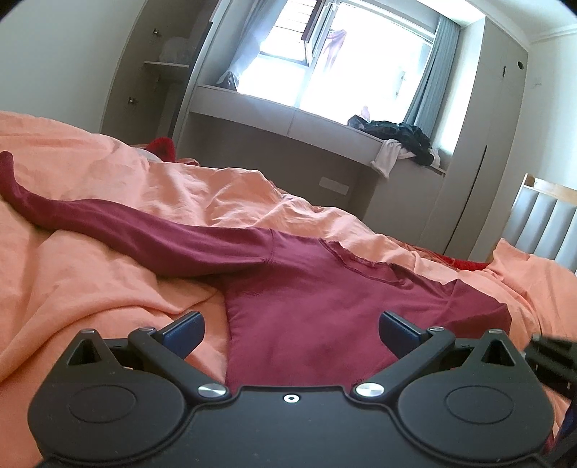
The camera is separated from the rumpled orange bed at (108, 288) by 18 cm.
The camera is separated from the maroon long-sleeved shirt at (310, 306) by 31 cm.
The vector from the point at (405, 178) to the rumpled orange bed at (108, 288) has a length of 187 cm.
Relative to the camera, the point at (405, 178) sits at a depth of 172 cm.
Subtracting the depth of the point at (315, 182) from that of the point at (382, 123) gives -60 cm.
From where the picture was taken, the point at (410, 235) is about 187 cm away.
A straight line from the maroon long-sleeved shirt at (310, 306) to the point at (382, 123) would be 177 cm long.
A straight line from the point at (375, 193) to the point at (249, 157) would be 110 cm long.
